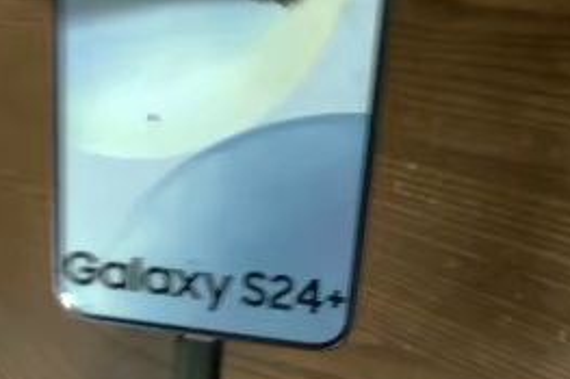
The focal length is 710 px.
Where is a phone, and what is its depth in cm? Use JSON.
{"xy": [217, 98], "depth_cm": 16.0}
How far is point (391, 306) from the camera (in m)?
0.32
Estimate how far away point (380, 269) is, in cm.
32.6
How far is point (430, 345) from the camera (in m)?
0.30
